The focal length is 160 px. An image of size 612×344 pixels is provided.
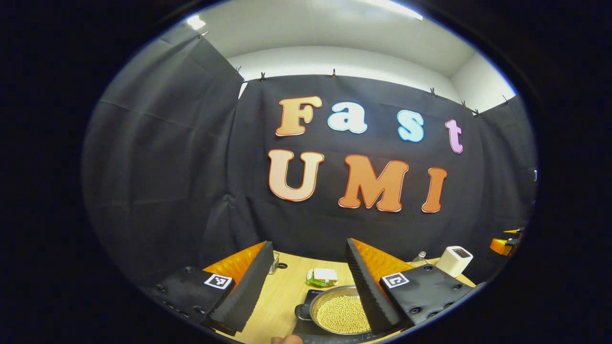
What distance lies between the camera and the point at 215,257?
2.129 ft

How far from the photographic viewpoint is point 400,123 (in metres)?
0.716

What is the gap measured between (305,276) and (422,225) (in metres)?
0.722

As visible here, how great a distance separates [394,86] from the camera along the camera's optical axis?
73.1 cm

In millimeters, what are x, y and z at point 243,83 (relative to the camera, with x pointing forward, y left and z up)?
(965, 498, 826)

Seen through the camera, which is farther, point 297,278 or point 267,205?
point 267,205

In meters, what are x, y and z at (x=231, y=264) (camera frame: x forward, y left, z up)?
(0.086, 0.056, -0.078)

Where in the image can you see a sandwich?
(322, 277)

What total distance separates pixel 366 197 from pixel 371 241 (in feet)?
0.989

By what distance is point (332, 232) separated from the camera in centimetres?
77.9

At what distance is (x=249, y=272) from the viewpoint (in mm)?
80

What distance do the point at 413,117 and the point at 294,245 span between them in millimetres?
1143

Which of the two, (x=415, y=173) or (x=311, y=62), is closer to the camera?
(x=415, y=173)

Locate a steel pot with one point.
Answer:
(341, 313)

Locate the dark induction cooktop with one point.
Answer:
[306, 331]

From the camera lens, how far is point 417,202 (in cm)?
67.8

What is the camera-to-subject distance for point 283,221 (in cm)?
84.6

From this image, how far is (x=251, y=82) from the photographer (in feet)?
3.128

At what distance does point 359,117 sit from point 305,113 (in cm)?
32.1

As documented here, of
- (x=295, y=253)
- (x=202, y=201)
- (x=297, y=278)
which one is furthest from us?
(x=295, y=253)
